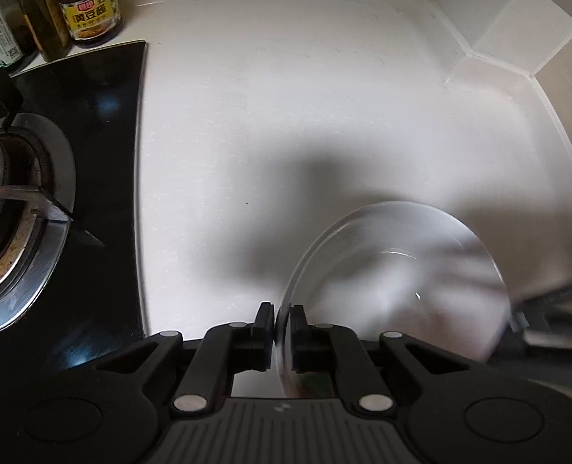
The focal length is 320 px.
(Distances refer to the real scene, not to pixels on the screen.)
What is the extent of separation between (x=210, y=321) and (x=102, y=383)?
0.15m

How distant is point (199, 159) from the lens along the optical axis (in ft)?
0.78

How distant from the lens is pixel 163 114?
0.806 ft

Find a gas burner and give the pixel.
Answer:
(2, 224)

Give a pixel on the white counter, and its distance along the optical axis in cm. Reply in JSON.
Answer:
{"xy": [285, 110], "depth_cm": 26.8}

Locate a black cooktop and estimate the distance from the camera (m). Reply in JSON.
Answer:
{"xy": [107, 173], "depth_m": 0.217}

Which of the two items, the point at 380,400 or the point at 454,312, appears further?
the point at 454,312

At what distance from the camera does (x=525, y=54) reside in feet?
0.91

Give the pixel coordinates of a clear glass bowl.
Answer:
(394, 283)

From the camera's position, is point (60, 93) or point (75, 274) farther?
point (60, 93)

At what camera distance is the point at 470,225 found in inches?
10.69

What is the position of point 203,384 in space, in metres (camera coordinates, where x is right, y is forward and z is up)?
(-0.019, 0.066, -0.035)

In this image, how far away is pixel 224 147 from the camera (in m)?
0.25

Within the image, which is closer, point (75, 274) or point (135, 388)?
point (135, 388)

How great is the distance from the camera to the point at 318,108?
276 millimetres

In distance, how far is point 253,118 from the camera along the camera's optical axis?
10.21 inches

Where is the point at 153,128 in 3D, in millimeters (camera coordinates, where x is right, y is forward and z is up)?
(-111, 240, 88)

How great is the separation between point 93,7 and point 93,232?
0.760ft

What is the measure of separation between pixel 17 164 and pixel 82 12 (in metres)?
0.17

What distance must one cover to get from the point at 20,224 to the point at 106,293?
0.09 m

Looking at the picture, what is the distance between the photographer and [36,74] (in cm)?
23.1
